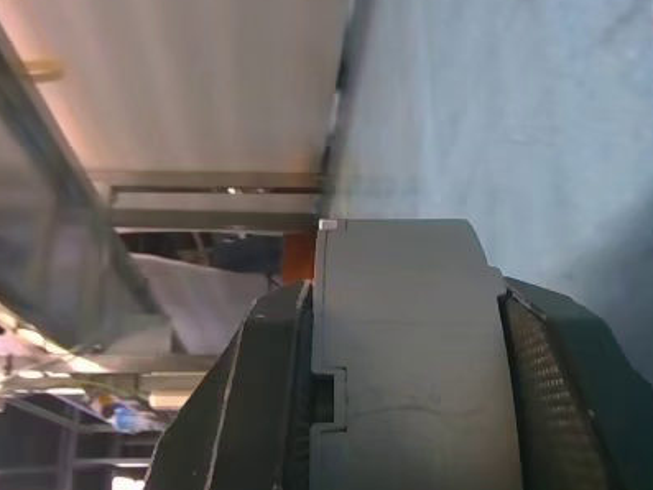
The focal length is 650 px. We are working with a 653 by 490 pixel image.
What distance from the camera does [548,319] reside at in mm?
75

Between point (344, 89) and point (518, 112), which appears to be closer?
point (518, 112)

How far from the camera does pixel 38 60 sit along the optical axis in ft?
2.799

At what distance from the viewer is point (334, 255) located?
0.332ft

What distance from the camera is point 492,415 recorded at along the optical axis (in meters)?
0.079

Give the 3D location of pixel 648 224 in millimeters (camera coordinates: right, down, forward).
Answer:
(65, -4, 130)

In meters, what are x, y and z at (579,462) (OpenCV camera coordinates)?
(0.025, 0.022, 0.064)

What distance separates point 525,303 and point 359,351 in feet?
0.072

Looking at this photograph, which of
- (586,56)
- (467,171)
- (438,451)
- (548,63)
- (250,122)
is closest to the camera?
(438,451)

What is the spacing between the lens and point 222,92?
912mm

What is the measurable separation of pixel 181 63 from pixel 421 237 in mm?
823

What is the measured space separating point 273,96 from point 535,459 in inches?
34.57

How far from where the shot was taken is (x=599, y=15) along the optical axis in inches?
6.16

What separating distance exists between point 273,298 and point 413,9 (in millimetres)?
359

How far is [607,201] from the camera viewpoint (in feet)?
0.489

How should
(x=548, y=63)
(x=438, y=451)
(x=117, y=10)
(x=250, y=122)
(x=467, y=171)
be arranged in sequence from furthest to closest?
(x=250, y=122)
(x=117, y=10)
(x=467, y=171)
(x=548, y=63)
(x=438, y=451)

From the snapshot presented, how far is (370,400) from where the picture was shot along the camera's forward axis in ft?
0.265

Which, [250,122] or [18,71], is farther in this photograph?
[250,122]

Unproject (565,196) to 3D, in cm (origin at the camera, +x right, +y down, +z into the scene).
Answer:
(6.5, -1.3, 17.5)

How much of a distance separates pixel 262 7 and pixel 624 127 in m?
0.709

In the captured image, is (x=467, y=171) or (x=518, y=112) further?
(x=467, y=171)

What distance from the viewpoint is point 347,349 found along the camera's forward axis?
85 millimetres
